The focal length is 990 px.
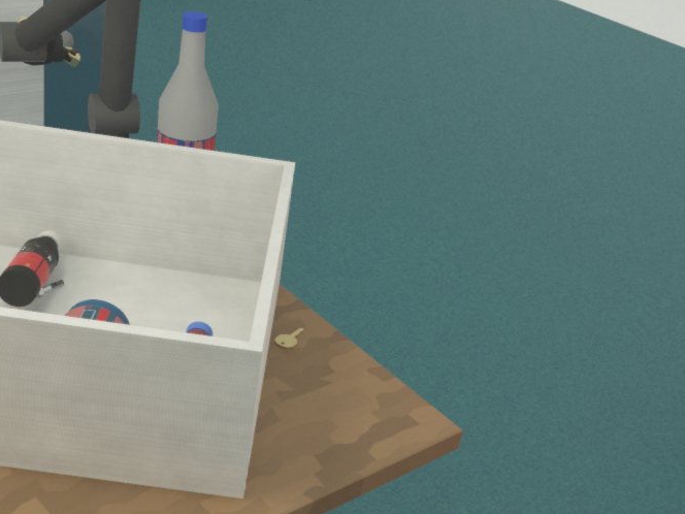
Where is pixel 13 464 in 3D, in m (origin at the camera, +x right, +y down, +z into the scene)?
(-0.307, 0.194, 0.916)

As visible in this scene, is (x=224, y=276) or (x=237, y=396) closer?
(x=237, y=396)

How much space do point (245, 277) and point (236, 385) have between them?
0.408 m

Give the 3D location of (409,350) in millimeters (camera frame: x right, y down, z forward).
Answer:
(167, 234, 2477)

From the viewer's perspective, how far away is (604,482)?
2.147 m

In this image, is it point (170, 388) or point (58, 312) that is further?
point (58, 312)

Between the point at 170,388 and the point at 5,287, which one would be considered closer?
the point at 170,388

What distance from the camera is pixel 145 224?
1.227 metres

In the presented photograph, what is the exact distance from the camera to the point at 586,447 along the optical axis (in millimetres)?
2244

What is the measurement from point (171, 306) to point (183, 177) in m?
0.157

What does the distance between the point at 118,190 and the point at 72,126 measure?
1.606m

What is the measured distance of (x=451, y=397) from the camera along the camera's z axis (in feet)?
7.647

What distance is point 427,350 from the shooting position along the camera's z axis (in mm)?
2489

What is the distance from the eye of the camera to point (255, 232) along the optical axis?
48.36 inches

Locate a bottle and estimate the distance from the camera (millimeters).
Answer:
(29, 269), 1103 millimeters

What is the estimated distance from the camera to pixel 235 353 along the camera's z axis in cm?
84.6

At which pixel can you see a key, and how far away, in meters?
(288, 340), 1.161 meters

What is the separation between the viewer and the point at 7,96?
66.57 inches

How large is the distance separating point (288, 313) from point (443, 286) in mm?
1600
